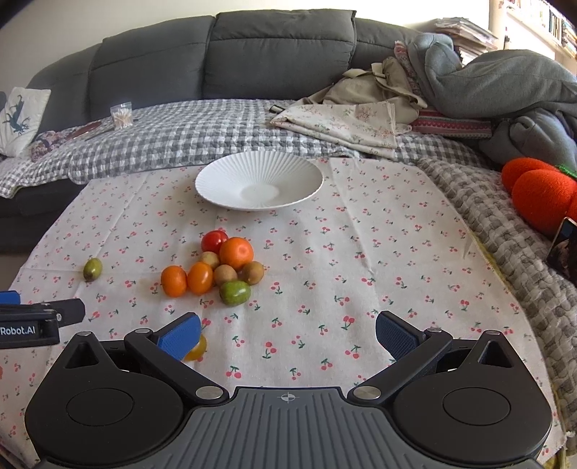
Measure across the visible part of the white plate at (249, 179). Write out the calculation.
True size ≈ 21.4 cm
Edge pixels: (195, 184), (323, 177)
Size in pixels = √((323 - 195)² + (184 - 177)²) = 128 px
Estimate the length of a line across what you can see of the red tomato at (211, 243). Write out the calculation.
True size ≈ 3.2 cm
Edge pixels: (206, 251), (220, 230)
Size in pixels = √((220 - 206)² + (251 - 230)²) = 25 px
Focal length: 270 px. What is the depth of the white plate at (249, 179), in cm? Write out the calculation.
Distance = focal length × true size / size in pixels = 270 × 21.4 / 128 = 45.1 cm
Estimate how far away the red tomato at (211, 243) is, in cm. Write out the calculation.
Distance = focal length × true size / size in pixels = 270 × 3.2 / 25 = 34.6 cm
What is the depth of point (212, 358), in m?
0.240
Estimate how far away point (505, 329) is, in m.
0.231
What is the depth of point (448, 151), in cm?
58.7
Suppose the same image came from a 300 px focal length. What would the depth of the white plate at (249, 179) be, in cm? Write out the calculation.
Distance = focal length × true size / size in pixels = 300 × 21.4 / 128 = 50.2 cm
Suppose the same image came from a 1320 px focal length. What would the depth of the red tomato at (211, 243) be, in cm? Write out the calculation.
Distance = focal length × true size / size in pixels = 1320 × 3.2 / 25 = 169.0 cm
